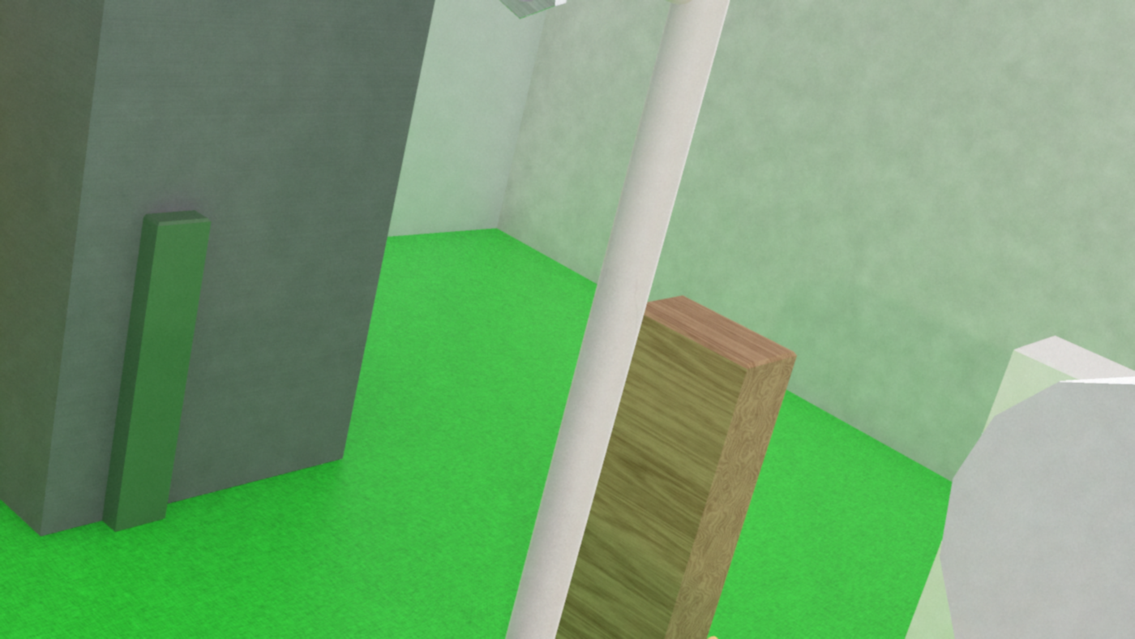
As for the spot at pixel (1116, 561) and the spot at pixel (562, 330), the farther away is the spot at pixel (562, 330).
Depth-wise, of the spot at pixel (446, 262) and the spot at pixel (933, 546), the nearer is the spot at pixel (933, 546).
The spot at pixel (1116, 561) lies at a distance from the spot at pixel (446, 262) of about 3.33 m.
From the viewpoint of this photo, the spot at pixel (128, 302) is 2.06 m away.
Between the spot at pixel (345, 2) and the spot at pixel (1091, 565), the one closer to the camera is the spot at pixel (1091, 565).
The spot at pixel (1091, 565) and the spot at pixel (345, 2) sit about 1.91 m from each other.
